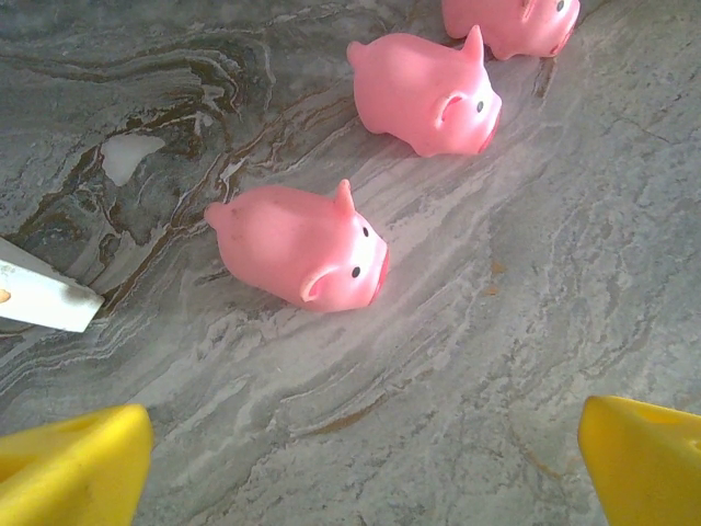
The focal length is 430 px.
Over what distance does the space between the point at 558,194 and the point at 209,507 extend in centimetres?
13.8

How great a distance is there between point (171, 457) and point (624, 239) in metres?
0.148

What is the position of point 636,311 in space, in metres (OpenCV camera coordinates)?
(0.083, 0.014, 0.126)

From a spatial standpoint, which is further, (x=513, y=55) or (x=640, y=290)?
(x=513, y=55)

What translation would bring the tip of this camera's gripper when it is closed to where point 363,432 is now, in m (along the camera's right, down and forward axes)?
(0.001, 0.011, 0.025)

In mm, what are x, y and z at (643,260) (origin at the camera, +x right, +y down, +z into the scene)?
(88, -1, 130)

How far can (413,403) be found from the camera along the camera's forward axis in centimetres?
12.0

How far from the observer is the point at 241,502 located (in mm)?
113

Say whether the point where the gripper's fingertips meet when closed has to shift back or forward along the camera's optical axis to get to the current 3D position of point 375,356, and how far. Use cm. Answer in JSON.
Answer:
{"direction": "forward", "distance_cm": 3.1}

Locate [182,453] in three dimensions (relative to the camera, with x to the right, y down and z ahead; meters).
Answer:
(-0.048, 0.052, 0.117)

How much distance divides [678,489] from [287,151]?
13.0cm

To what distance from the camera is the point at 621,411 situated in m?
0.081

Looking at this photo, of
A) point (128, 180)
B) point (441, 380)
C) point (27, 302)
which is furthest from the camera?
point (128, 180)

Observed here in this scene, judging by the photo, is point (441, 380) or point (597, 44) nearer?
point (441, 380)

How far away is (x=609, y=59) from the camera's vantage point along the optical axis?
0.153 metres

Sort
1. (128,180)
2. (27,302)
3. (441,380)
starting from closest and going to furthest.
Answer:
(27,302), (441,380), (128,180)

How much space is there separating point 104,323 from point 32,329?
0.022m

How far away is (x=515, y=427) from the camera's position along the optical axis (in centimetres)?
11.7

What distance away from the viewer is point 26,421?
12.0cm

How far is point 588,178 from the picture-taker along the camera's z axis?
0.139m

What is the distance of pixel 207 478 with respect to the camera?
115mm

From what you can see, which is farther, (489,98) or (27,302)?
(489,98)

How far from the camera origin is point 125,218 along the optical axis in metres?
0.139

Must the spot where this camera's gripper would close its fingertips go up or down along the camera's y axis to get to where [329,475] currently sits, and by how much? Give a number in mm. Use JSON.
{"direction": "down", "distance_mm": 22}

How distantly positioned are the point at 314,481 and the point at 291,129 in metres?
0.110

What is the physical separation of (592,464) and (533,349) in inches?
1.46

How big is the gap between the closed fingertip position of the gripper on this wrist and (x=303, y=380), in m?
0.033
